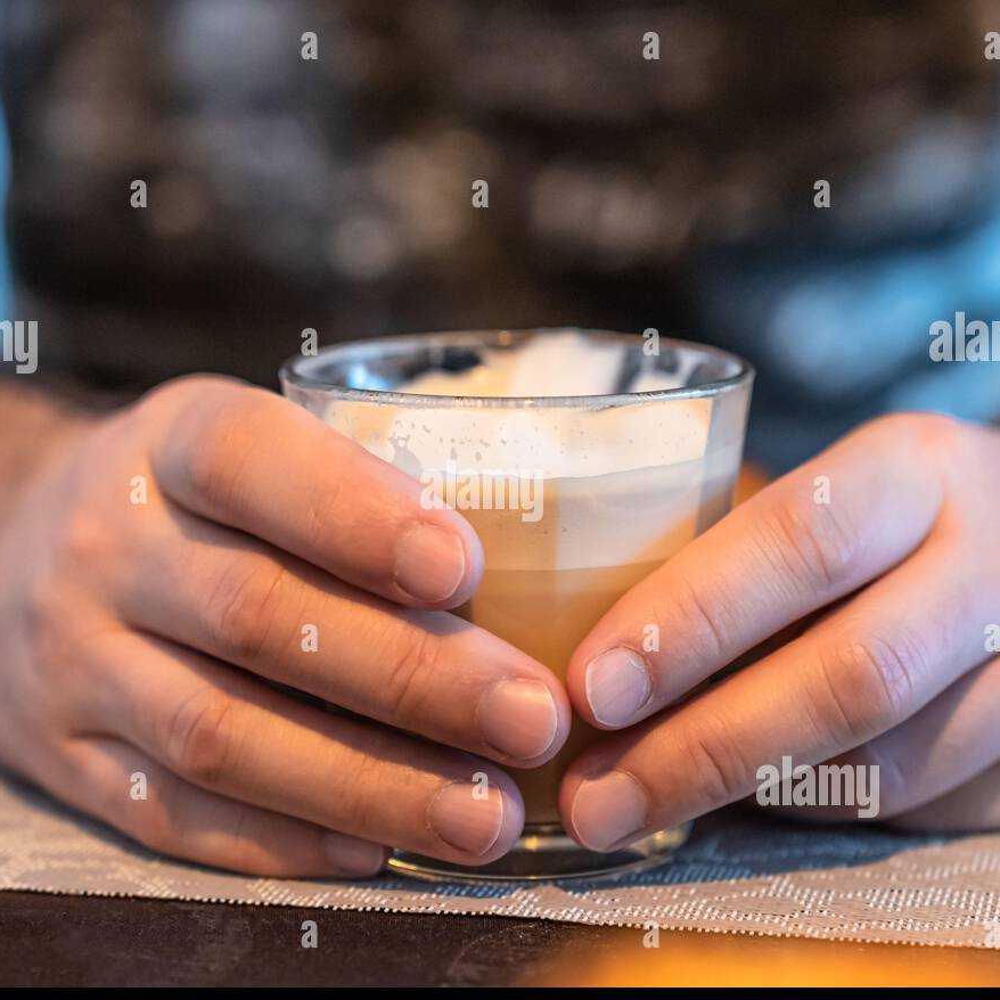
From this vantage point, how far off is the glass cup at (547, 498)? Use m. 0.360
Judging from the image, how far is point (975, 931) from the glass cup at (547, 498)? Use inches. 4.1
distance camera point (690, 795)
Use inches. 14.5
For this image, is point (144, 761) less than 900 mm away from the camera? yes
